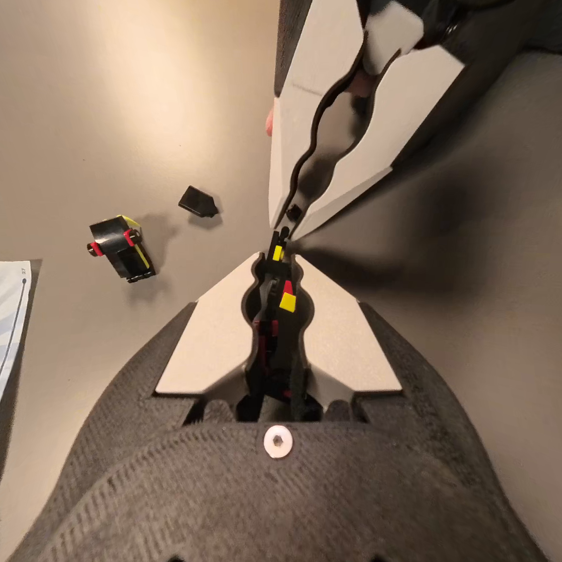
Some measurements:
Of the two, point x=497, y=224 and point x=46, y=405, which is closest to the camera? Point x=46, y=405, it seems.
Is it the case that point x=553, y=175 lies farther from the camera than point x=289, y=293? yes
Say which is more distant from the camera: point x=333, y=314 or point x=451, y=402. Point x=333, y=314 is more distant.
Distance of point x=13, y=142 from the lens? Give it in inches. I'd say 6.4 in.
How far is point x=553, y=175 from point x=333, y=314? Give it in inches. Somewhere around 8.4 in.
